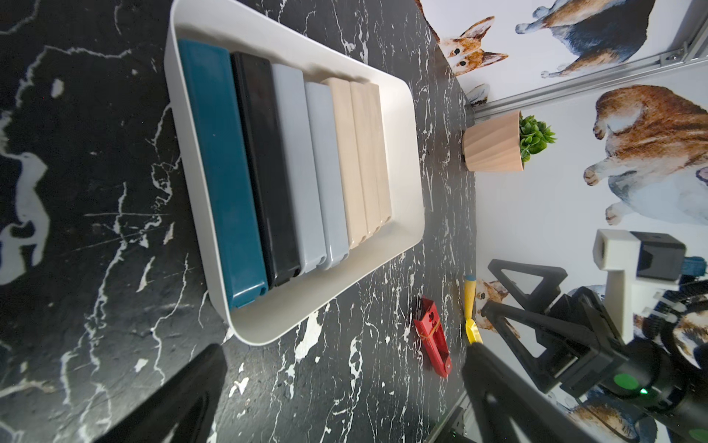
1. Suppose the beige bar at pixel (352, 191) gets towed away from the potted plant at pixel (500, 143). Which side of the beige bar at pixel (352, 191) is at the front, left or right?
left
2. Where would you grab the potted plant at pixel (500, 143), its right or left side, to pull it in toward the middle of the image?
left
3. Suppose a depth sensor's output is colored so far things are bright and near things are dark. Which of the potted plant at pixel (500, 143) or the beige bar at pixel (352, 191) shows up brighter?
the potted plant
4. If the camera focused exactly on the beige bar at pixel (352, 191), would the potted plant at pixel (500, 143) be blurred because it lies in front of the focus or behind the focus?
behind the focus
